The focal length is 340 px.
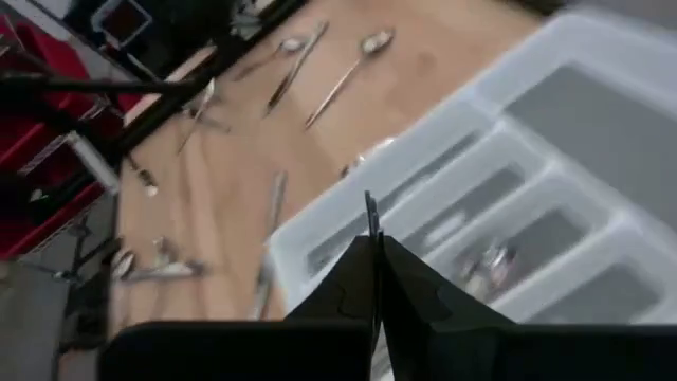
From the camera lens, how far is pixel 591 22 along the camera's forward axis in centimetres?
30.7

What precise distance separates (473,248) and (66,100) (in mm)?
1773

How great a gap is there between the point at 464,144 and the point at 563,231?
125 mm

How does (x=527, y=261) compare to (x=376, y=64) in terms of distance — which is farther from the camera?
(x=376, y=64)

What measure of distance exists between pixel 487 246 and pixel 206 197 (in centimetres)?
43.3

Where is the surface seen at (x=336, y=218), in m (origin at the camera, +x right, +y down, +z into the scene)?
(-0.001, 0.029, 0.381)

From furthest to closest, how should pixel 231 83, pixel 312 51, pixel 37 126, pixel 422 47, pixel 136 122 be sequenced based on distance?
pixel 37 126, pixel 136 122, pixel 231 83, pixel 312 51, pixel 422 47

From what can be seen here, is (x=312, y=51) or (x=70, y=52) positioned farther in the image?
(x=70, y=52)

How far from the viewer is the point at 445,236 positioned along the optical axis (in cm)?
32.5

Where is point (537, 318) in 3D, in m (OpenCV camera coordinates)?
(0.152, 0.095, 0.259)

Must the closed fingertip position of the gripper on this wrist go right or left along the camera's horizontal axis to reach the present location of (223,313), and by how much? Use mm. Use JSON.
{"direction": "left", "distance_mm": 150}

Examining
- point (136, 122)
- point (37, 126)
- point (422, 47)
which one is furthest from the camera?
point (37, 126)

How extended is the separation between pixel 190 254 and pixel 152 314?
9.6cm

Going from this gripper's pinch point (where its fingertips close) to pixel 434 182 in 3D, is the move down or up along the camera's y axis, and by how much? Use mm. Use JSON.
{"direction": "up", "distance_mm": 28}

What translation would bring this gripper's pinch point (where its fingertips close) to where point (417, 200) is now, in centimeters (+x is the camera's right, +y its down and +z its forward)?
(6.5, -1.1, 21.6)

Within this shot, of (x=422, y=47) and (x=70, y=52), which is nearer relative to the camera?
(x=422, y=47)

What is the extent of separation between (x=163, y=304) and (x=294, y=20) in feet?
1.88

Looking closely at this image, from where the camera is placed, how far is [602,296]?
24.6 centimetres

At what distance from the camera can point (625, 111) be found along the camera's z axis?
0.30 m

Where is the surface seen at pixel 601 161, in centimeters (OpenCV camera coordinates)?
(22.4, -2.7, 28.8)

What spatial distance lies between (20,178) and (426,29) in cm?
93.3

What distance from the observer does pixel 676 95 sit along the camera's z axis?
273 mm

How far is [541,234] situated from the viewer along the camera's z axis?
285mm

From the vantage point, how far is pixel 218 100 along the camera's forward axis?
0.69 metres

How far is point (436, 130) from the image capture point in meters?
0.35

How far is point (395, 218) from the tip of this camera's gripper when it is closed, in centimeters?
22.7

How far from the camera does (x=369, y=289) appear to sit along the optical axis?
0.07 metres
